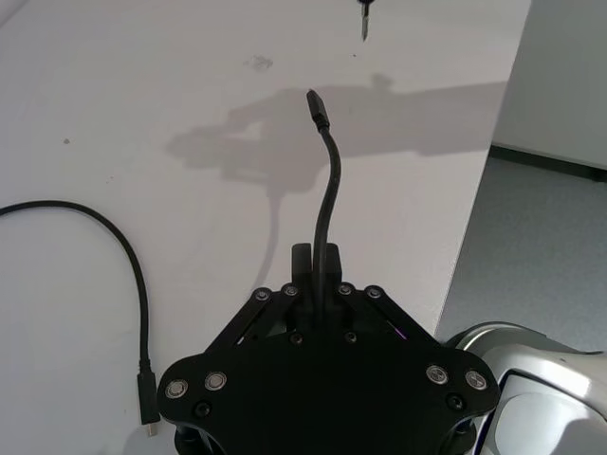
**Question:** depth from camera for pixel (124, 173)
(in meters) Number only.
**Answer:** 0.294

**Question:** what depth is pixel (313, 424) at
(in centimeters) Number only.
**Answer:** 9.0

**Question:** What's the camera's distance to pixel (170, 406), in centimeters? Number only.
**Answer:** 9.7

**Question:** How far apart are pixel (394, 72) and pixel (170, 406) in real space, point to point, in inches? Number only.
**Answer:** 14.7

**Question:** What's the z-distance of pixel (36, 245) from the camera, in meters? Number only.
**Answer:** 0.258

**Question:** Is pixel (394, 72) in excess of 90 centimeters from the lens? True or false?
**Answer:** false

